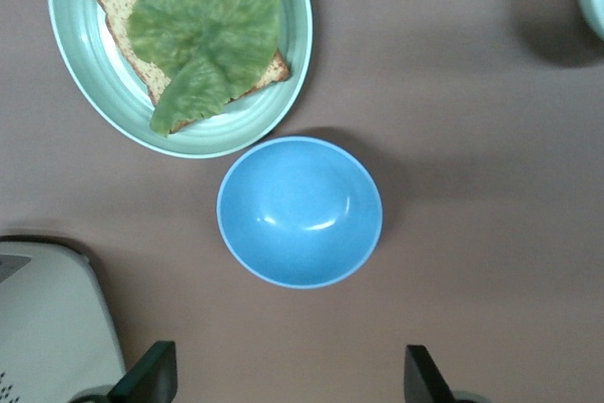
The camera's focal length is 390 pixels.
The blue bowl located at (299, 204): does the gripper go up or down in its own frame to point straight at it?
Up.
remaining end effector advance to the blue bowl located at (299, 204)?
0.198 m.
